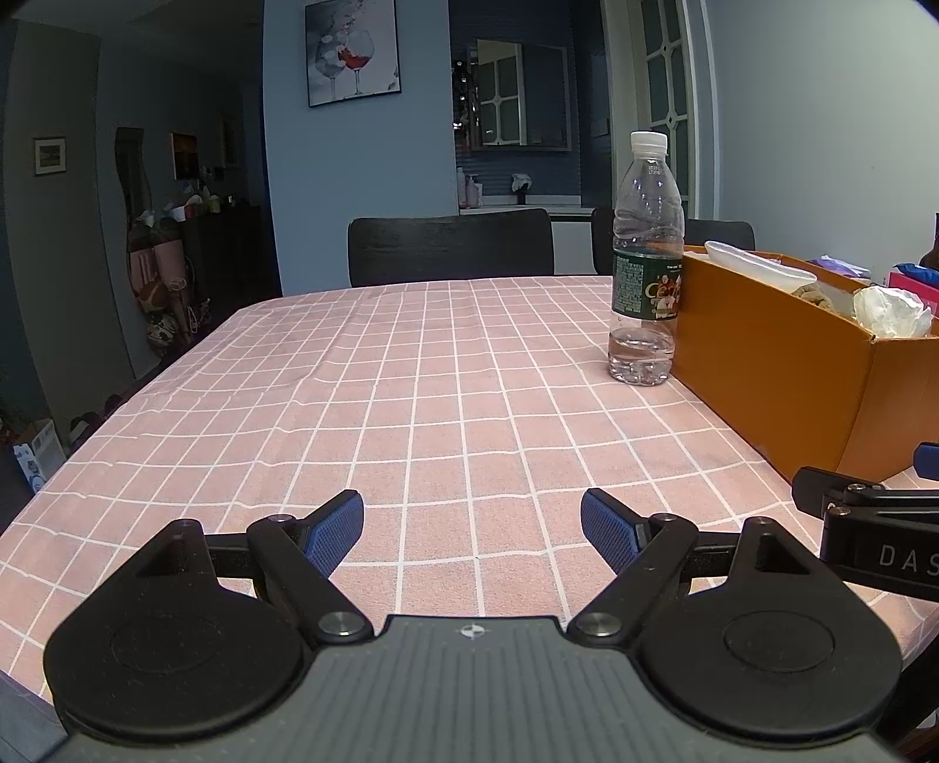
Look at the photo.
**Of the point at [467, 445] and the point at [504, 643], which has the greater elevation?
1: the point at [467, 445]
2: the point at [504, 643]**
2

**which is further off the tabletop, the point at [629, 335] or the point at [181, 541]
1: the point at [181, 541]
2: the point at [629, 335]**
1

